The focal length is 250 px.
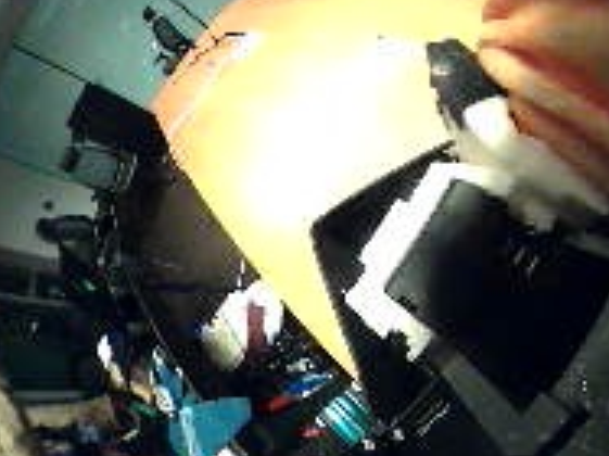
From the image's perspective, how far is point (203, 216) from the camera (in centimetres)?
224.1

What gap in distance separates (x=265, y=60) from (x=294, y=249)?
32.74 inches

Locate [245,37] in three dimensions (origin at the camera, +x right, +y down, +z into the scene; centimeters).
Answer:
(-32.5, -101.7, 109.0)

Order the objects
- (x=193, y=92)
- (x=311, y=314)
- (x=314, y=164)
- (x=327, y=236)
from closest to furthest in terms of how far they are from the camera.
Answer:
(x=327, y=236) → (x=311, y=314) → (x=314, y=164) → (x=193, y=92)

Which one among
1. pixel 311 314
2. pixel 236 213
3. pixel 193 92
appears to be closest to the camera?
pixel 311 314

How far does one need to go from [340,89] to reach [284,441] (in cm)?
98.5

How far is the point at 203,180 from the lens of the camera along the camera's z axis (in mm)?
897

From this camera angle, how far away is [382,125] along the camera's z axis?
0.555 meters

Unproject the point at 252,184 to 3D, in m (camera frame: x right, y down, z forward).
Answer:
(-0.160, -0.135, 0.738)

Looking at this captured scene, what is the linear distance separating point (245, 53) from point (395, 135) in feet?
3.084

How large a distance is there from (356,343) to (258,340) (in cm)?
104.6

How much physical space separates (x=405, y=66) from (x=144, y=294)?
1123 millimetres

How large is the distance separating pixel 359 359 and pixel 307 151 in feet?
1.849

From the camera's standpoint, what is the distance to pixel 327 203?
0.582 metres

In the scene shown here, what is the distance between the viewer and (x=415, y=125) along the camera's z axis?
0.509m

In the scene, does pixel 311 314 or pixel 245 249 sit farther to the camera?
pixel 245 249

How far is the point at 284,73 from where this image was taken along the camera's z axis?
0.807m

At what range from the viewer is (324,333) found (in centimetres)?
50.9

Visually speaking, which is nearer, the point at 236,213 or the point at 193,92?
the point at 236,213

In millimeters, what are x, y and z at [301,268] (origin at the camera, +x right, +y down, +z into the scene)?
(-8, 97, 578)

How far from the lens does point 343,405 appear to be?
1.594 ft

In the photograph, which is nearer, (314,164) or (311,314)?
(311,314)

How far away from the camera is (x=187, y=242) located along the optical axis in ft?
7.549
